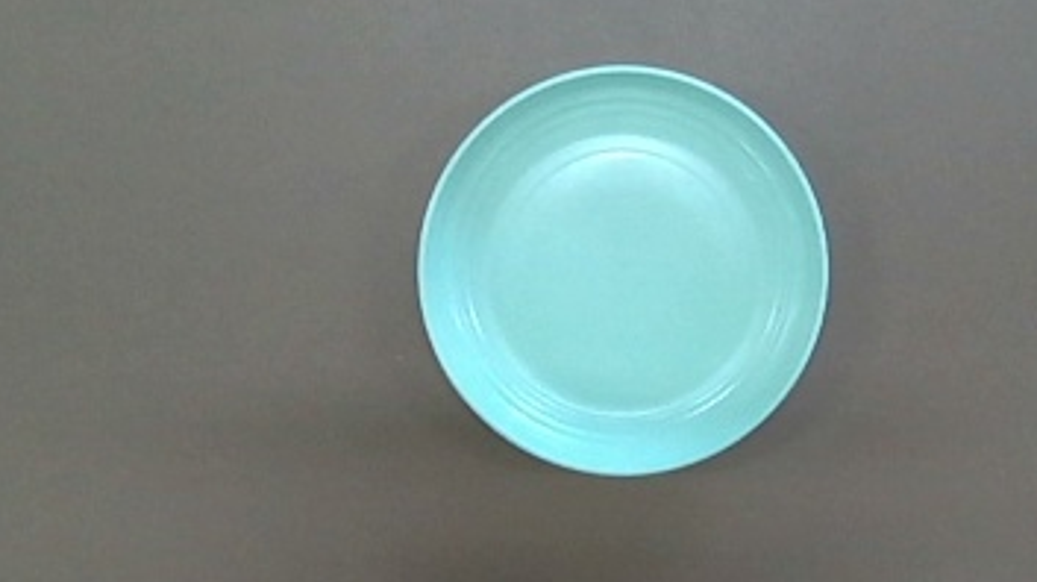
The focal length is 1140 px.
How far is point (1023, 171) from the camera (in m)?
0.562
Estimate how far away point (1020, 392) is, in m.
0.586
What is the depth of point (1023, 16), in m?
0.546
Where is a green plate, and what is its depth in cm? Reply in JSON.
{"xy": [627, 268], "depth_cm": 56.9}
